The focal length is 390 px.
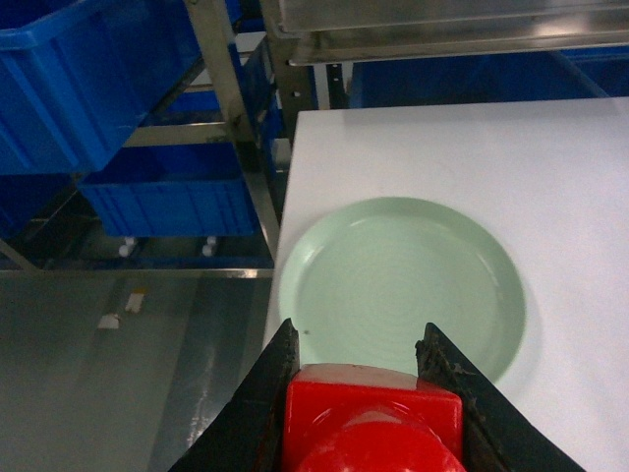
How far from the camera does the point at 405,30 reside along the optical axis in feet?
1.231

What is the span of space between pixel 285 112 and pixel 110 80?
237 mm

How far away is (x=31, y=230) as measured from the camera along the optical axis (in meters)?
0.974

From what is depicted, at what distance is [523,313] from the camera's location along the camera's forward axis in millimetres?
279

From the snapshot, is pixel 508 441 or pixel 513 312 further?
pixel 513 312

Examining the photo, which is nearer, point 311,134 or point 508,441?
point 508,441

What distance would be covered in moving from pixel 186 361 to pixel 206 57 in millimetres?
817

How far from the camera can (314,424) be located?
0.235 ft

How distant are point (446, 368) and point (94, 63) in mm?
552

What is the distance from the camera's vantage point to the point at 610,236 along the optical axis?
328 millimetres

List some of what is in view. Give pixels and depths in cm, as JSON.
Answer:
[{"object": "white table", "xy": [570, 177], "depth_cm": 37.2}, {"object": "green plate", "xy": [403, 285], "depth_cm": 31.2}, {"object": "red block", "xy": [372, 428], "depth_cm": 6.0}]

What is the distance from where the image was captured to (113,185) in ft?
2.968

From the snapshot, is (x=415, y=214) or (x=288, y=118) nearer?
(x=415, y=214)

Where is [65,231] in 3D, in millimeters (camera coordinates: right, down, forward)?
(-700, -39, 1073)

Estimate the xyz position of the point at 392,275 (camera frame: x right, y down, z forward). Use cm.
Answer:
(5.8, 2.4, 31.8)

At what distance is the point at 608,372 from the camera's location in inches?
10.34

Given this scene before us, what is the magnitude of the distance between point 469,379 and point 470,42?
38.6 cm

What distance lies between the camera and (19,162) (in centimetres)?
48.2
